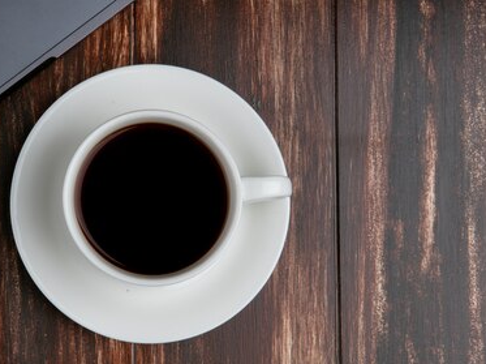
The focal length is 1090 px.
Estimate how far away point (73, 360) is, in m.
0.564
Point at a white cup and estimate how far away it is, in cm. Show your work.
Position in the image: (231, 175)
Opposite edges: (61, 196), (291, 191)
Size in the image = √((291 - 61)² + (196 - 191)²) = 230 px
Physical size ≈ 10.8 cm
Distance = focal length · physical size / size in the image = 1090 · 10.8 / 230 = 51.2 cm
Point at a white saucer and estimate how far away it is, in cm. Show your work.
Position in the image: (112, 292)
Opposite edges: (123, 68), (164, 339)
Size in the image = √((164 - 123)² + (339 - 68)²) = 274 px
Physical size ≈ 13.6 cm
Distance = focal length · physical size / size in the image = 1090 · 13.6 / 274 = 54.1 cm
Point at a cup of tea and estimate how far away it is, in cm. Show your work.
Position in the image: (158, 196)
Opposite edges: (64, 201), (291, 191)
Size in the image = √((291 - 64)² + (201 - 191)²) = 227 px
Physical size ≈ 11.2 cm
Distance = focal length · physical size / size in the image = 1090 · 11.2 / 227 = 53.8 cm
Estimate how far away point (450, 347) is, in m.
0.569
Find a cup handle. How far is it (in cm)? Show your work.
Position in the image: (266, 188)
Opposite edges: (243, 191), (292, 185)
Size in the image = √((292 - 243)² + (191 - 185)²) = 49 px
Physical size ≈ 2.3 cm
Distance = focal length · physical size / size in the image = 1090 · 2.3 / 49 = 51.2 cm
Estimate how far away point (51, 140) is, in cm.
54.1
